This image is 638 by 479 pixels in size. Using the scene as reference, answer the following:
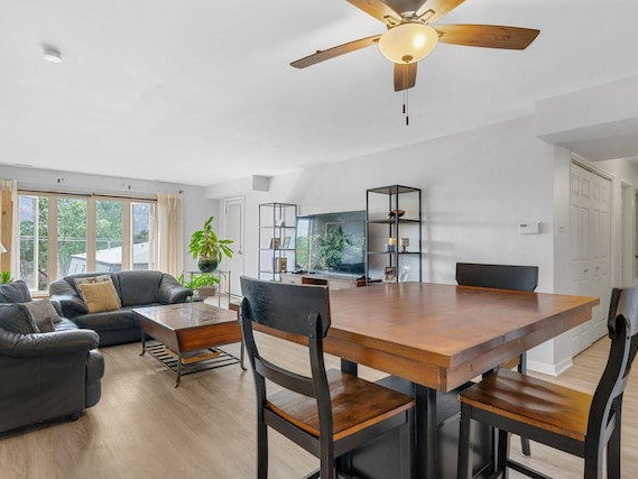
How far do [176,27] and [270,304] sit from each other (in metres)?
1.80

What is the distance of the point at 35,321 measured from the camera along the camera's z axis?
2.72 meters

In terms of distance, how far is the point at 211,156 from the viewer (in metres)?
5.27

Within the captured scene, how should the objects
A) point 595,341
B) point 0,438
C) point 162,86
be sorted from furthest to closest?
point 595,341 > point 162,86 > point 0,438

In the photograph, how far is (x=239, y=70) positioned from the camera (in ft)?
8.58

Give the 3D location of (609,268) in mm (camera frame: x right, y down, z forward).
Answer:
(3619, 363, 4647)

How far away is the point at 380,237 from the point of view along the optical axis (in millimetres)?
4940

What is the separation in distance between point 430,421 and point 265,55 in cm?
226

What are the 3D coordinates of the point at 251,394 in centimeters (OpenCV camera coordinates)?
(-52, 120, 290)

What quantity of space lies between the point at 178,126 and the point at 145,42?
5.55 feet

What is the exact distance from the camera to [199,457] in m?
2.08

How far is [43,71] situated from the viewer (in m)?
2.63

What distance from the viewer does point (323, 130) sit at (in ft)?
13.2

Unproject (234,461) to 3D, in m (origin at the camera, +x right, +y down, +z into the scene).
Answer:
(-0.46, 1.21, 2.04)

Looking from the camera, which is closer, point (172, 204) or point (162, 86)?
point (162, 86)

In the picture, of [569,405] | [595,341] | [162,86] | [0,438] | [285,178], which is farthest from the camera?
[285,178]

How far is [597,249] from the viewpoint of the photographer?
4265 millimetres

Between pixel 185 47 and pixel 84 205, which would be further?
pixel 84 205

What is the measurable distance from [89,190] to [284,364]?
5302 millimetres

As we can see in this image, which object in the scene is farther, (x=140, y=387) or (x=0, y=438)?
(x=140, y=387)

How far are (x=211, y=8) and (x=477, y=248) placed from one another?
3220 mm

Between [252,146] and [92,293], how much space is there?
2.52 metres

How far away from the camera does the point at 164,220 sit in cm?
746
